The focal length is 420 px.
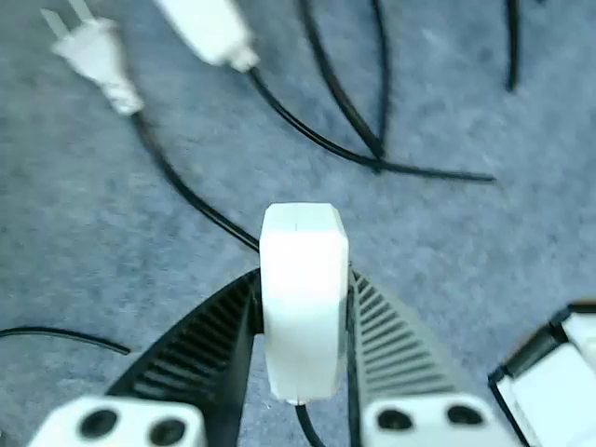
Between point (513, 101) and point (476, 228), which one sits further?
point (476, 228)

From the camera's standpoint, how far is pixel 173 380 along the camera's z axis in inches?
3.40

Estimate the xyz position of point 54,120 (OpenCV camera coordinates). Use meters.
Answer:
(-0.115, -0.049, 0.200)

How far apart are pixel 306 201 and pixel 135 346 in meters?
0.139

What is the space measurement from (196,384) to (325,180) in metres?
0.134

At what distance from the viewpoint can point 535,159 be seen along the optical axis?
0.642ft

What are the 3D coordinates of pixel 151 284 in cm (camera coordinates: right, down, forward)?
(-8.1, 3.4, 23.4)

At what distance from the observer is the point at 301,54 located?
0.600ft

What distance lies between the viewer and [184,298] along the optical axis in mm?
236

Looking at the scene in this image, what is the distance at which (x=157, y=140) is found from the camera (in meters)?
0.201

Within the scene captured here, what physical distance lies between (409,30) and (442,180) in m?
0.069

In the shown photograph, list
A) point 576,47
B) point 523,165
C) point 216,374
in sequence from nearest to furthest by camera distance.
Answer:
point 216,374 < point 576,47 < point 523,165

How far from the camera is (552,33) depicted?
174 mm

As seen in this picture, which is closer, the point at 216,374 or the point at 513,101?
the point at 216,374

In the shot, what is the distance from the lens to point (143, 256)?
22.7 centimetres

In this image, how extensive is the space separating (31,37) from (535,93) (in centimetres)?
22.3

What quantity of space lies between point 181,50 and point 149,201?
0.245 feet

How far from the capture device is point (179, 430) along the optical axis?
7.3cm

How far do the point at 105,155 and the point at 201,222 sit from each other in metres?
0.056

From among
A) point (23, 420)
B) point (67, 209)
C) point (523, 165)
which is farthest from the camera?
point (23, 420)

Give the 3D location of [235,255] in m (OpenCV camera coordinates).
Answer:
(-0.034, 0.017, 0.224)

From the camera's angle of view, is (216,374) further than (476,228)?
No

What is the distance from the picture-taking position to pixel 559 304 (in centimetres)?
22.8
